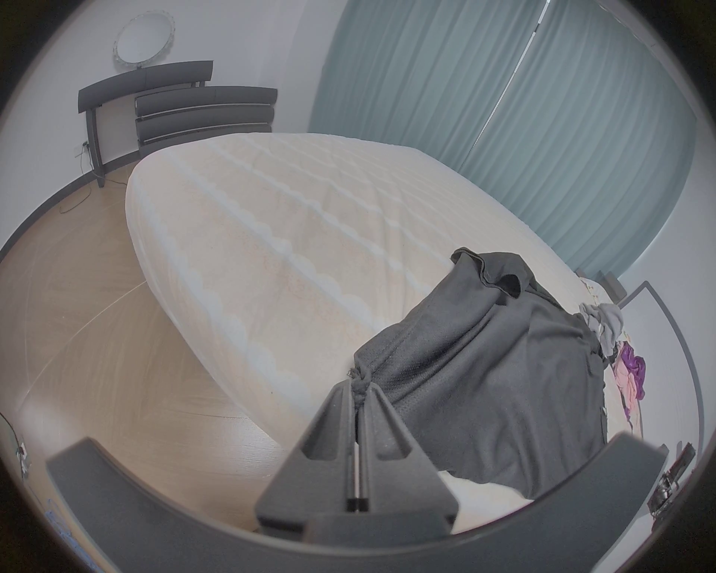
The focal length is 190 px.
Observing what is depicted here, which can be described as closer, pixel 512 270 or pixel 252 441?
pixel 512 270

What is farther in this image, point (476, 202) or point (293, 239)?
point (476, 202)

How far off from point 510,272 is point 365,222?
198 millimetres

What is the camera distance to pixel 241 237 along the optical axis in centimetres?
15.7

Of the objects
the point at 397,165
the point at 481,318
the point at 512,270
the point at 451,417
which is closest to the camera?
the point at 451,417

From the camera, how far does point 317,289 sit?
5.96 inches

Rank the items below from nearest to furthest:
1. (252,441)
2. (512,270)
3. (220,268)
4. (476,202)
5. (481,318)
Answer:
(220,268), (481,318), (512,270), (252,441), (476,202)

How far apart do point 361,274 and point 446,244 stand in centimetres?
17.1

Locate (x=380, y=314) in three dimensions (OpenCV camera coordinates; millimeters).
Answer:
(19, 22, 155)

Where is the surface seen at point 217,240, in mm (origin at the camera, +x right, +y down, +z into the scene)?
(-124, -41, 147)

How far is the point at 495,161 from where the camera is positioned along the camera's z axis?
1087 mm

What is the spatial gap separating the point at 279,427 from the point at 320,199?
0.790 ft

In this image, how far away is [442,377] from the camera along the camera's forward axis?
0.404ft

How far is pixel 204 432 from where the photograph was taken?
0.308m

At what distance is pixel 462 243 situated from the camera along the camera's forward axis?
299 millimetres

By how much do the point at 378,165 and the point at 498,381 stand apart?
497mm

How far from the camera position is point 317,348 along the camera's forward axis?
123mm

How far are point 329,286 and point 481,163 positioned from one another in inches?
65.75

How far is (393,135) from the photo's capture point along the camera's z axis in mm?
1385

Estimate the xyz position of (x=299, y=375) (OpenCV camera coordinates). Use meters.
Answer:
(-0.036, 0.055, 0.111)

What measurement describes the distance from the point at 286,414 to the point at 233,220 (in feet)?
0.575

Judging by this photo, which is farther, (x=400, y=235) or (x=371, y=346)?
(x=400, y=235)

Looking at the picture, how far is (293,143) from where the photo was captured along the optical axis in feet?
1.192
